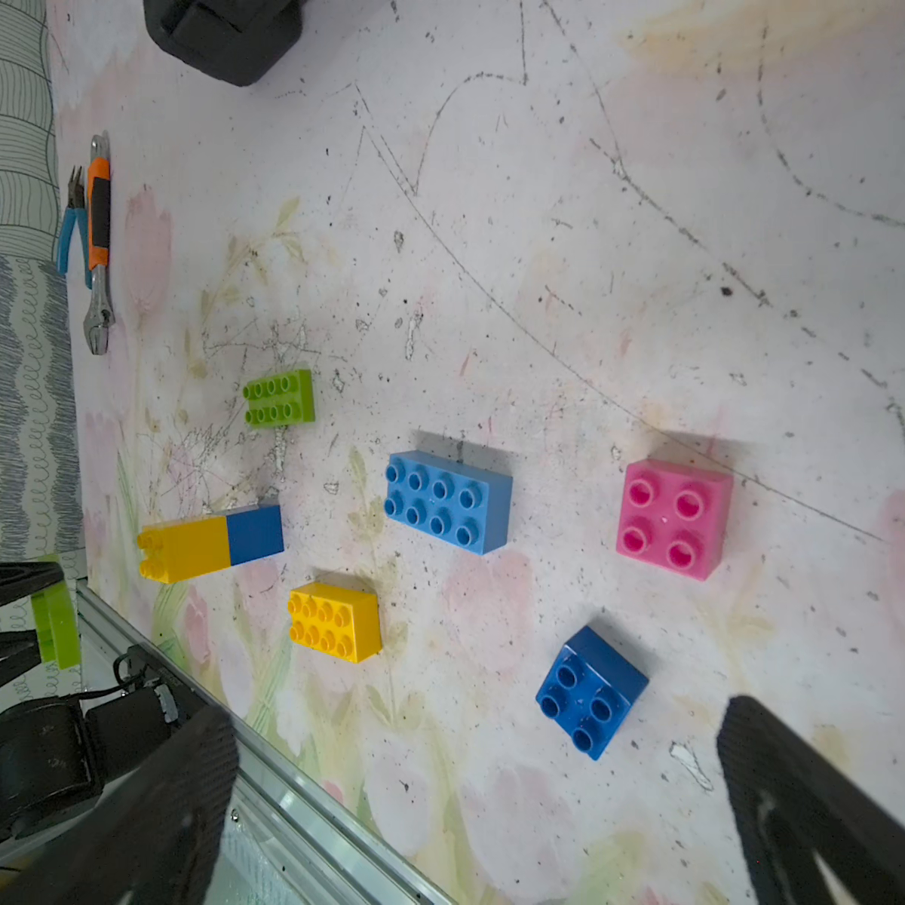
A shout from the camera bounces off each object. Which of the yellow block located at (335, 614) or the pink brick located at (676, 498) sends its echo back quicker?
the pink brick

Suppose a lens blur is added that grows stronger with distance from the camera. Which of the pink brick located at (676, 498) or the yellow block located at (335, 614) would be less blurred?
the pink brick

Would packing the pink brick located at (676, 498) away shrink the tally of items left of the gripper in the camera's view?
no

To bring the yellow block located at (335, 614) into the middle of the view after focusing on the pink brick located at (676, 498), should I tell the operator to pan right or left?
left

